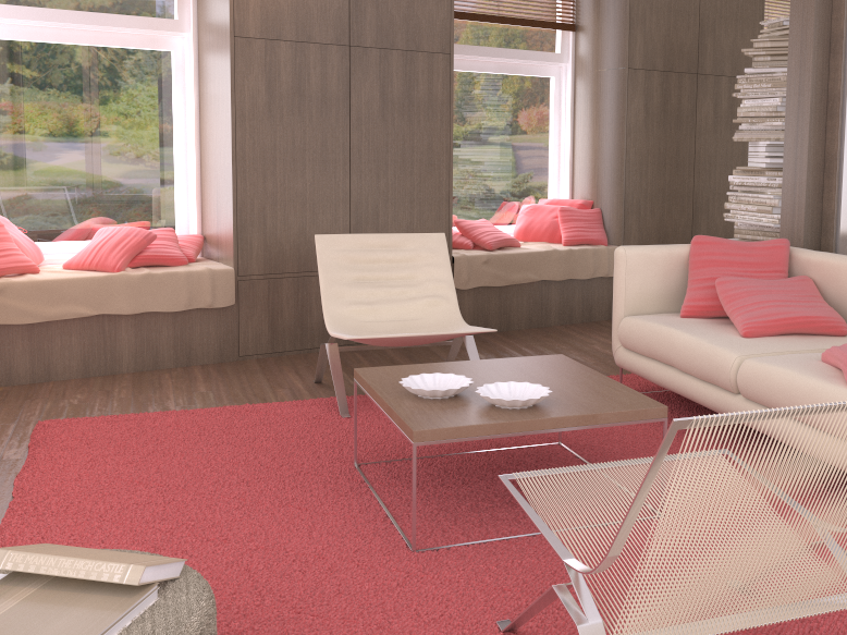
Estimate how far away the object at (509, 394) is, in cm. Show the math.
Endpoints: (476, 392), (551, 392)
Actual span ≈ 24.5 cm
Span in the image = 551 - 476 = 75 px
Focal length ≈ 970 px
Distance from the camera = focal length · actual span / span in the image = 970 · 24.5 / 75 = 316.9 cm
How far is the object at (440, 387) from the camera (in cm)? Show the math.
Endpoints: (399, 382), (472, 382)
Actual span ≈ 24.6 cm
Span in the image = 472 - 399 = 73 px
Distance from the camera = focal length · actual span / span in the image = 970 · 24.6 / 73 = 326.9 cm
